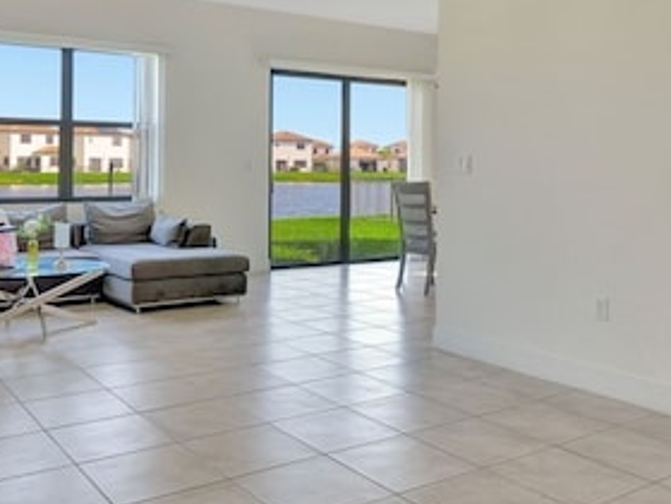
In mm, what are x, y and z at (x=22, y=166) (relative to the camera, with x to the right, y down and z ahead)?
(-2917, -796, 6746)

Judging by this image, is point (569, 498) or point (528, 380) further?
point (528, 380)

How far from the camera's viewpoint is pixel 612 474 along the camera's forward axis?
301 centimetres

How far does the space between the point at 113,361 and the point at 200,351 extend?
54 centimetres

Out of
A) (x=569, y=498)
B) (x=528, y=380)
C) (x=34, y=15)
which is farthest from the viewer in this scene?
(x=34, y=15)

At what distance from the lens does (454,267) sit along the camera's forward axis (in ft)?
15.5

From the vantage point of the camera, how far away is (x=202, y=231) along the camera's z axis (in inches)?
269

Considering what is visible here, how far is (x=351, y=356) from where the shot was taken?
4700 millimetres

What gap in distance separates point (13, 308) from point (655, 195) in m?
4.11

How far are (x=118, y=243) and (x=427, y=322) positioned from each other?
296cm

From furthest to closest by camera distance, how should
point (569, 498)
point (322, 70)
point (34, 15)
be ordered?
point (322, 70)
point (34, 15)
point (569, 498)

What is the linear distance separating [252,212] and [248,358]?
375cm

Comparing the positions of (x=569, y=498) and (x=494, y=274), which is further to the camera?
(x=494, y=274)

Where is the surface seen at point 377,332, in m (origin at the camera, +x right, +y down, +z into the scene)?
(0.28, 0.55, 5.40)

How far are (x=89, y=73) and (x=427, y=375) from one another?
468 cm

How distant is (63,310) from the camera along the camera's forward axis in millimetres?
5569

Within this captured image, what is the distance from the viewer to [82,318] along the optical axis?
5.52 m

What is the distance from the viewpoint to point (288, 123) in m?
8.55

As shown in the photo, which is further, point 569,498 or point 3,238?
point 3,238

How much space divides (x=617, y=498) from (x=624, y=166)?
1.67 meters

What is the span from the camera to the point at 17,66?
21.7ft

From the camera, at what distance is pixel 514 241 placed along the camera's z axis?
4355mm

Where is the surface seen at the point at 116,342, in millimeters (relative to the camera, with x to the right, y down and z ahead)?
(-1445, 578, 4898)
